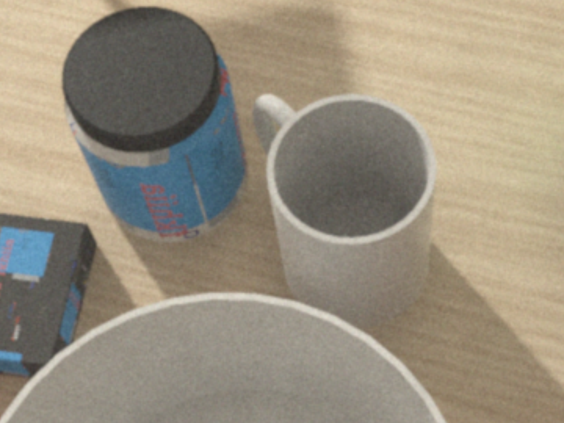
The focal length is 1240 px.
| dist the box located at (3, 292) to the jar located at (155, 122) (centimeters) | 13.0 |
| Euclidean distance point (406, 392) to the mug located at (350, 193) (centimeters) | 16.8 |
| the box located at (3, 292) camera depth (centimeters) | 62.0 |
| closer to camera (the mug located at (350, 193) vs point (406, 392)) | point (406, 392) |
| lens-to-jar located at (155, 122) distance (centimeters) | 56.0 |
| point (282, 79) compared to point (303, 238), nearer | point (303, 238) |
